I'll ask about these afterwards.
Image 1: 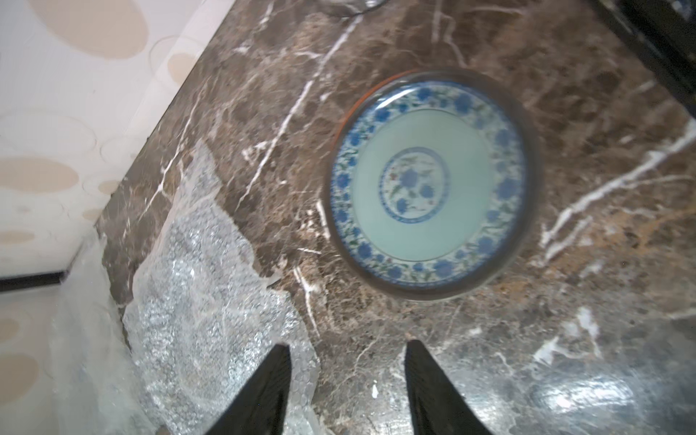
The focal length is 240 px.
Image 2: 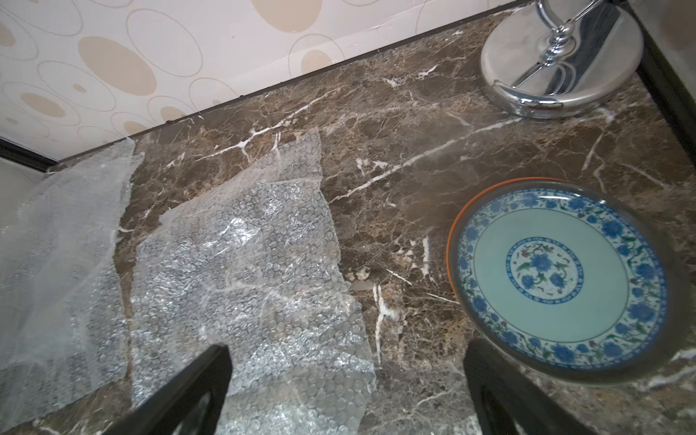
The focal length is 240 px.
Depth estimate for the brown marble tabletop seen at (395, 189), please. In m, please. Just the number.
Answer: 0.295
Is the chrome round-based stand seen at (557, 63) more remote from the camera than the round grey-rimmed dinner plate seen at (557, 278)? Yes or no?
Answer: yes
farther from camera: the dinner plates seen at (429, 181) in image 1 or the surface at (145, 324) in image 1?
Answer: surface at (145, 324) in image 1
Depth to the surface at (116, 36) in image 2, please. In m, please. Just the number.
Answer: 0.389
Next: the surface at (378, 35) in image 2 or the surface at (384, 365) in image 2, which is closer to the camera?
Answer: surface at (384, 365) in image 2
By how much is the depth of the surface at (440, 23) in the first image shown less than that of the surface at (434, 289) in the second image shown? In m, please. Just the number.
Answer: 0.054
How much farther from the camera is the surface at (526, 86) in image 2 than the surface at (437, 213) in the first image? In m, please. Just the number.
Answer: 0.092
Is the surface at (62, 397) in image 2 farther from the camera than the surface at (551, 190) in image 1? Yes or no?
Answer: yes
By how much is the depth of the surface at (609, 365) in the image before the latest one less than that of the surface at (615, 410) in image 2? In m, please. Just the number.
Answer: 0.038
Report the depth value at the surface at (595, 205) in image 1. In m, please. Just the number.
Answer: 0.147
